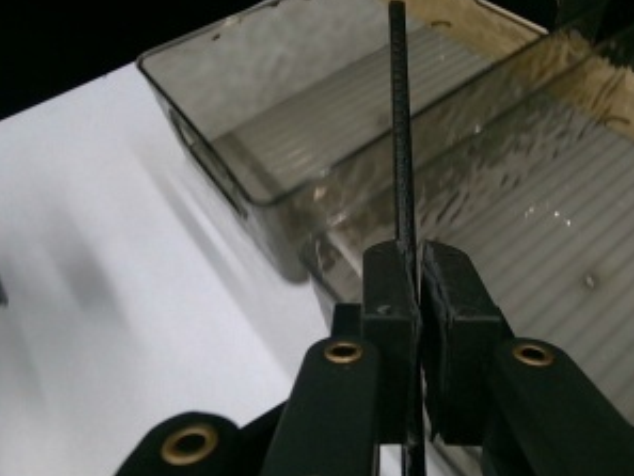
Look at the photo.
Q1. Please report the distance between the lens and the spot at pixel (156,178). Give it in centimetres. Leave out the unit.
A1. 34.8

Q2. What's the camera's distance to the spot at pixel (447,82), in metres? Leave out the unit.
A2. 0.357

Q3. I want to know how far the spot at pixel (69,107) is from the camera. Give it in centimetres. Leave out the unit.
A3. 41.7

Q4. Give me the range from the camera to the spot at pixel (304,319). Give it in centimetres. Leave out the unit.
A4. 25.9

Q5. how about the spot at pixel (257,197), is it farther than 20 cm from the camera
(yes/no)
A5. Yes

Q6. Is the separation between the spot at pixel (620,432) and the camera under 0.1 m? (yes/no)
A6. Yes

